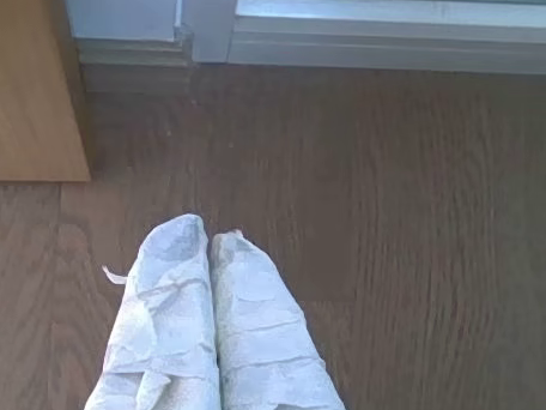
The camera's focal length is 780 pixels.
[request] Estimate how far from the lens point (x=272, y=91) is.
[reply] around 80.1 cm
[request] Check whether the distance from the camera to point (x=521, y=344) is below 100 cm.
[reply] yep
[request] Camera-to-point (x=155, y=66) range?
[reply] around 74.2 cm
